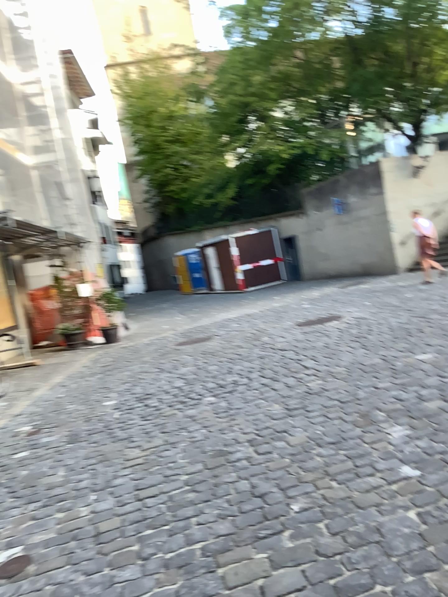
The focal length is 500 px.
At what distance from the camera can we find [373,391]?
12.6 ft

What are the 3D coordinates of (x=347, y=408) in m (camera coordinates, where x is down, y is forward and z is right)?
(0.85, 3.61, 0.91)

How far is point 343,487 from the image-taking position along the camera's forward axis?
8.28 feet

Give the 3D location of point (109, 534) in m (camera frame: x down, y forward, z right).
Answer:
(1.27, 2.61, -0.60)

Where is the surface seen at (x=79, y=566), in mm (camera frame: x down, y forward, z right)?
(1324, 2387, -692)

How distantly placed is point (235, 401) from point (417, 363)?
5.25 ft

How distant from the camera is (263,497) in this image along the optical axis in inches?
103

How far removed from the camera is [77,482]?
132 inches

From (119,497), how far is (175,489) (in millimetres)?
362

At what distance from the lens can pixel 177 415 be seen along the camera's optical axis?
4332mm

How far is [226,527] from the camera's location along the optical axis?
7.91 ft

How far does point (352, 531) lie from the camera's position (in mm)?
2150

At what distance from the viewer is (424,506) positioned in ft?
7.25

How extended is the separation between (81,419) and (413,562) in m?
3.63

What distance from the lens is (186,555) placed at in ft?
7.41
